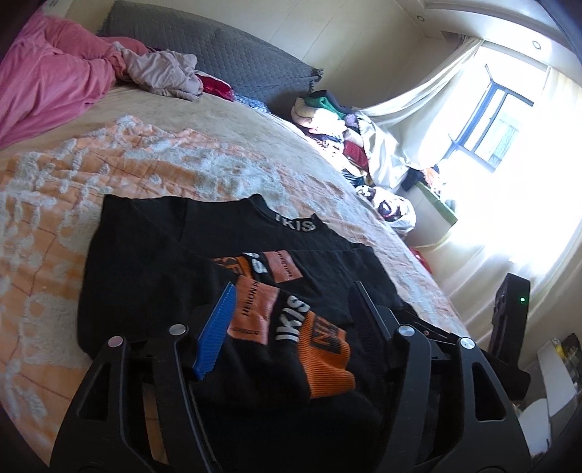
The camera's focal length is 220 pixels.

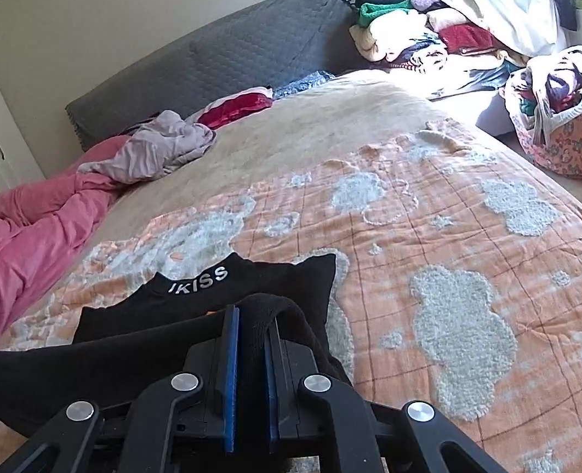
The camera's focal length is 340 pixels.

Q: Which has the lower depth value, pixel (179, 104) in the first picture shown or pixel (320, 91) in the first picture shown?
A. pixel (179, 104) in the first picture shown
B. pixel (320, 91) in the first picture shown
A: A
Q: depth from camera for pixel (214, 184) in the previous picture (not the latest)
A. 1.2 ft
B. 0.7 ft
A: A
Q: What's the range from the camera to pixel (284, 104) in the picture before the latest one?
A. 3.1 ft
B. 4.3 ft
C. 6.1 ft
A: C
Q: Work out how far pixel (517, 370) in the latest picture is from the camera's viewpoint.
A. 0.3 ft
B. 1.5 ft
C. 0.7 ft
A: C
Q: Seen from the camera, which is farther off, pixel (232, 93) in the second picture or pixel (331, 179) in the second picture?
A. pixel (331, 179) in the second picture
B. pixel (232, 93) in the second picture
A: B
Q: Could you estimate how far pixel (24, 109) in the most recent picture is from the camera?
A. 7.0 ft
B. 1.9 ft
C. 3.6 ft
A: A
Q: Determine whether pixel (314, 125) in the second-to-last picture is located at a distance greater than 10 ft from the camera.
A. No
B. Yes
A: A
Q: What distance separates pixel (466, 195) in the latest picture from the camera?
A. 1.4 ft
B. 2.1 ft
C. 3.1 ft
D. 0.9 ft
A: A
